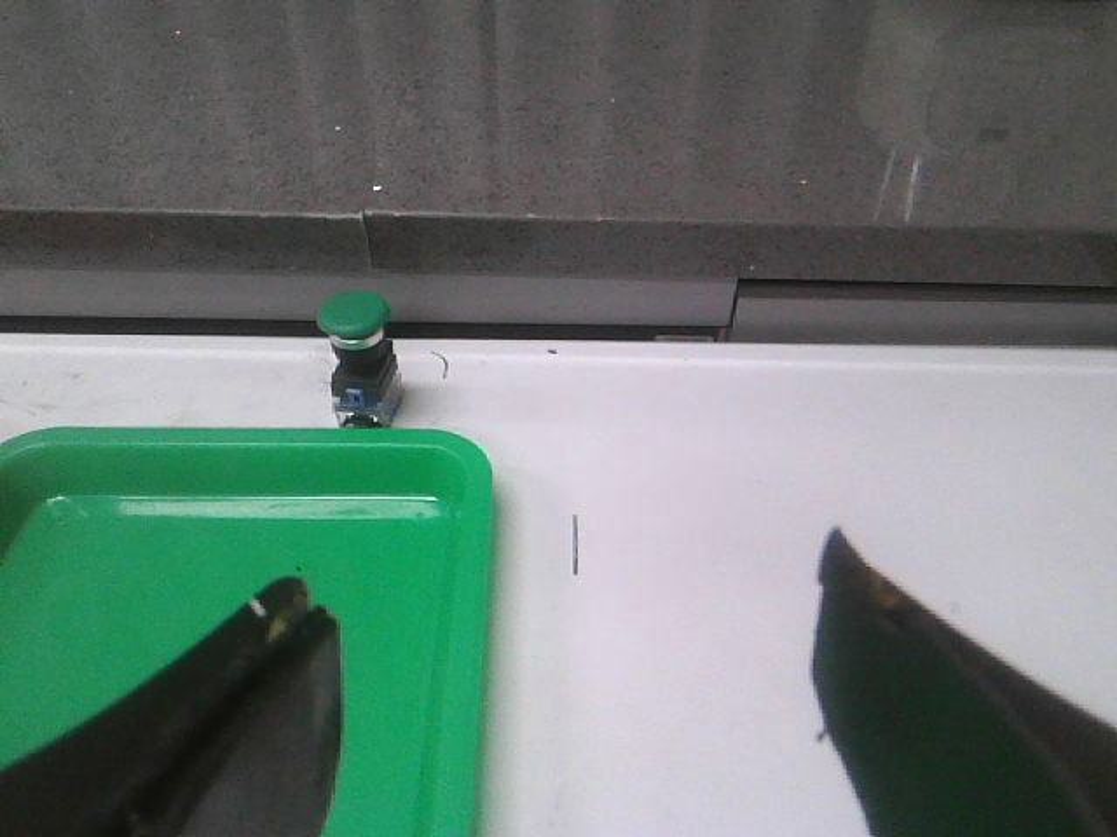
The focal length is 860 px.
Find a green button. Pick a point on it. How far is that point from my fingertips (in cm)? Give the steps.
Where the fingertips would meet: pixel (575, 634), depth ~ 11.7 cm
Green button: pixel (351, 314), depth ~ 46.0 cm
Ahead = object depth - fingertip depth = 46.0 - 11.7 = 34.3 cm
Right of the fingertips ~ -11.1 cm
Down from the fingertips ~ -7.7 cm
Distance = sqrt(ahead**2 + right**2 + down**2) = sqrt(34.3**2 + (-11.1)**2 + (-7.7)**2) = 36.9 cm
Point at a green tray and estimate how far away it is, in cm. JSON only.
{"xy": [142, 532], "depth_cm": 44.0}
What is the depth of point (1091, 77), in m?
0.68
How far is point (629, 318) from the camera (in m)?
0.57
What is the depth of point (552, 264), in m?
0.52
